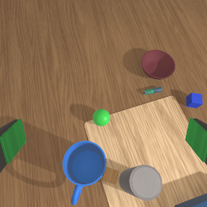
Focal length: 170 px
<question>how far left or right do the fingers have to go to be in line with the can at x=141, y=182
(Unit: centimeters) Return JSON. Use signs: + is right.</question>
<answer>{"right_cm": 5.6}</answer>
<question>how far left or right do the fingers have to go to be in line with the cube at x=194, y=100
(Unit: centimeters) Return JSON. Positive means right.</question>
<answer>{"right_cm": 23.4}</answer>
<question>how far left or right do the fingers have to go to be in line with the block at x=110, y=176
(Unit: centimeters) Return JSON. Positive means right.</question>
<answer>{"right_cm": 1.0}</answer>
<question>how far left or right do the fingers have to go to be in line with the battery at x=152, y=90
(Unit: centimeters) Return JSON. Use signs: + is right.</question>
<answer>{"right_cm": 13.0}</answer>
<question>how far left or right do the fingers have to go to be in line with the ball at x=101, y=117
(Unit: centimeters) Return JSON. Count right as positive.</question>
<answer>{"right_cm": -1.0}</answer>
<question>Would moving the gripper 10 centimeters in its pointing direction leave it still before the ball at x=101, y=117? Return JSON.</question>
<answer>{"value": true}</answer>
